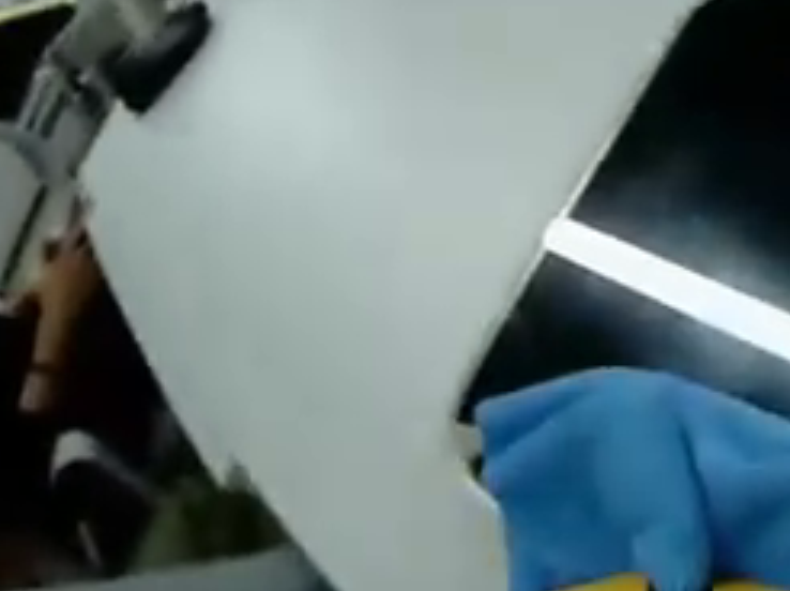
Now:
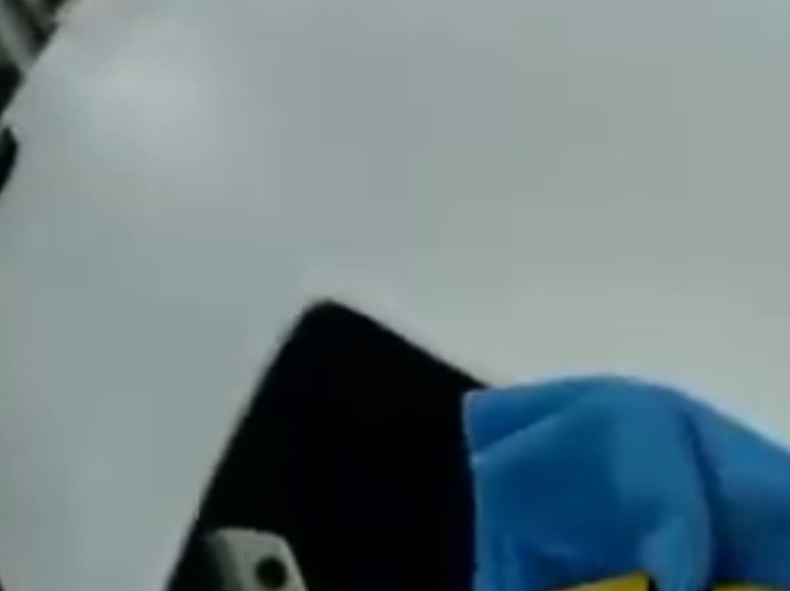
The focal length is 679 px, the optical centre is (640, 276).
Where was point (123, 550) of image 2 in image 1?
[439, 280]
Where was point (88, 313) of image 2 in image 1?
[368, 87]
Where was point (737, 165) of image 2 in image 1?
out of view
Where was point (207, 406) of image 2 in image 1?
[576, 104]
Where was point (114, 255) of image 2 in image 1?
[401, 34]
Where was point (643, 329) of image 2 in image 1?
out of view
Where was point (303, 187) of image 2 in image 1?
out of view
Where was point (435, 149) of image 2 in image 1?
out of view
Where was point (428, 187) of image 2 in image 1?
out of view
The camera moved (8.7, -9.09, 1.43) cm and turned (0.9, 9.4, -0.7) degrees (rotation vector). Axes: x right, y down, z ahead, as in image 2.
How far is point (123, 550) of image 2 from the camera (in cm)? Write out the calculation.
Match in image 1: (439, 280)
Lens distortion: too large to triangulate
Depth by eye ~ 16.8 cm
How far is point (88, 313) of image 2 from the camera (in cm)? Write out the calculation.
Match in image 1: (368, 87)
Lens distortion: too large to triangulate
Depth by eye ~ 22.0 cm
